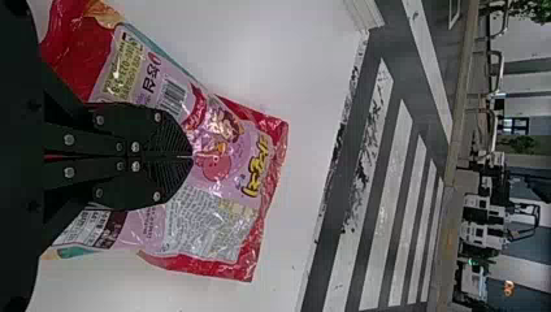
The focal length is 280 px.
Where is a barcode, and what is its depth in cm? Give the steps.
Location: (173, 92)
Edges: (161, 92), (183, 103)
Size in the image = √((183 − 161)² + (103 − 92)²) = 25 px
True size ≈ 1.7 cm
Depth = focal length × true size ÷ size in the image = 280 × 1.7 ÷ 25 = 19.0 cm
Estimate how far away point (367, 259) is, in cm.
268.9
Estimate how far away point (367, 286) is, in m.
2.740
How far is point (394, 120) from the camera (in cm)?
301.5
